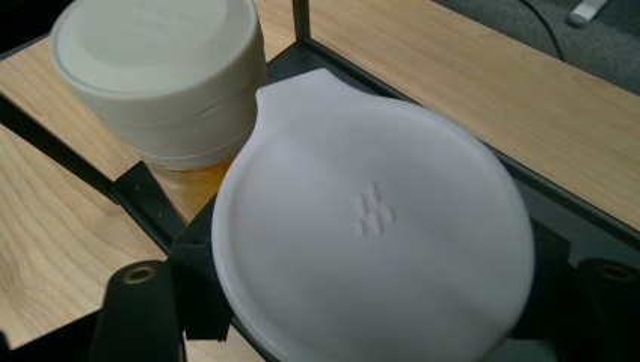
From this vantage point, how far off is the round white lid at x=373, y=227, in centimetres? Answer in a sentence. The round white lid at x=373, y=227 has a depth from the camera of 5 centimetres.
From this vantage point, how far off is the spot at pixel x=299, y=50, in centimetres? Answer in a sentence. The spot at pixel x=299, y=50 has a depth from the camera of 29 centimetres.
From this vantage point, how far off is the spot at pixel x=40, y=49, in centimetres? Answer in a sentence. The spot at pixel x=40, y=49 has a depth from the camera of 31 centimetres.
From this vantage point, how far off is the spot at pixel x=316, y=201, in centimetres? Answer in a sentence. The spot at pixel x=316, y=201 has a depth from the camera of 5 centimetres.
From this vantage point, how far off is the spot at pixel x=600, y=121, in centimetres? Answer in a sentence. The spot at pixel x=600, y=121 has a depth from the camera of 26 centimetres.
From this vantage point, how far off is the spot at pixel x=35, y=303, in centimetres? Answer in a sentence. The spot at pixel x=35, y=303 has a depth from the camera of 20 centimetres.
